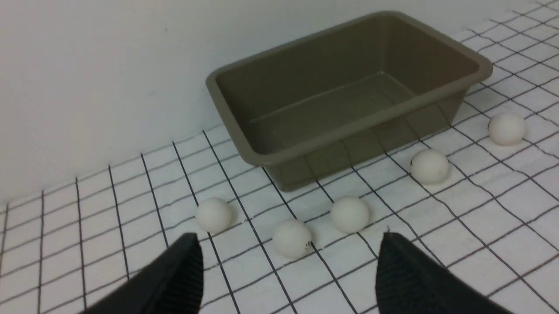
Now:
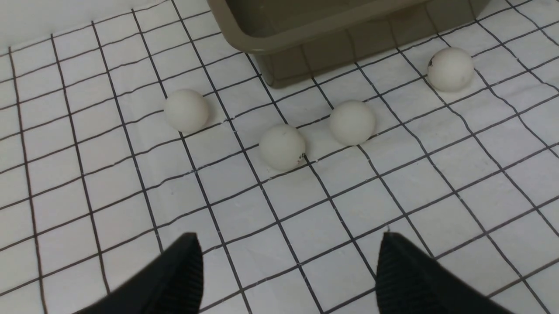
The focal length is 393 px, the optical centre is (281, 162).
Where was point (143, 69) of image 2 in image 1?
[180, 186]
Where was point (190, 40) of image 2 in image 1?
[217, 161]
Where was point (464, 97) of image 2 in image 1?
[447, 188]
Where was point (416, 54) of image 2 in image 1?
[402, 157]
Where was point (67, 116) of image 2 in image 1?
[118, 227]
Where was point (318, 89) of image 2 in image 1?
[322, 189]
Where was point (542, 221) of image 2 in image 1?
[527, 288]
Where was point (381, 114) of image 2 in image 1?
[375, 206]
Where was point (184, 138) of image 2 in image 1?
[211, 237]
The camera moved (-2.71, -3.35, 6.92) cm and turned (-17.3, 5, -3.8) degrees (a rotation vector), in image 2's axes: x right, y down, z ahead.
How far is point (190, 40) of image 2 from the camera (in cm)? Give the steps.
In image 1: (217, 161)
Lens distortion: small
With the camera's turn undone = (217, 161) rotated by (17.3, -5, 3.8) degrees = (181, 31)
Parallax in x = 181 − 190 = -9 px, too small to triangulate
Depth by eye ≈ 44.5 cm
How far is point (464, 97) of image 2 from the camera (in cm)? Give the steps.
In image 1: (447, 188)
Lens distortion: small
With the camera's turn undone = (447, 188) rotated by (17.3, -5, 3.8) degrees = (413, 79)
Parallax in x = 413 − 464 = -51 px
Pixels from centre = 413 − 281 = 132 px
Depth = (focal length × move right − pixels from centre × move ahead) / parallax = (393 × (-2.71) − 132 × 6.92) / (-51) = (-1065.03 − 913.44) / (-51) = -1978.47 / (-51) = 38.8 cm
